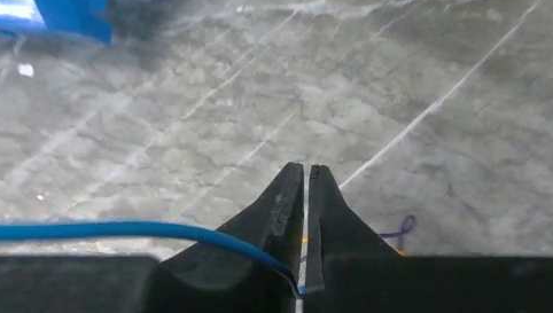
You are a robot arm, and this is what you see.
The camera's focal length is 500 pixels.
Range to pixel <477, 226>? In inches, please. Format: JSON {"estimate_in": 9.6}
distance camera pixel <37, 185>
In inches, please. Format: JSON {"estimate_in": 9.8}
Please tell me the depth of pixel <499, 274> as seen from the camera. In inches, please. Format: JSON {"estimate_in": 1.3}
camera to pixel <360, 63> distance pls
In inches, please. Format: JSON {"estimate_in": 9.5}
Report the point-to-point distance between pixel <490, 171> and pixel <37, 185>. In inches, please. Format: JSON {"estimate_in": 8.7}
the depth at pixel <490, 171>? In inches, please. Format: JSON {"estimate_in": 9.6}
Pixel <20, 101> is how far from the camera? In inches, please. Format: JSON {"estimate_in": 9.7}
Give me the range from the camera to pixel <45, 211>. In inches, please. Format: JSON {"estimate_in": 9.8}
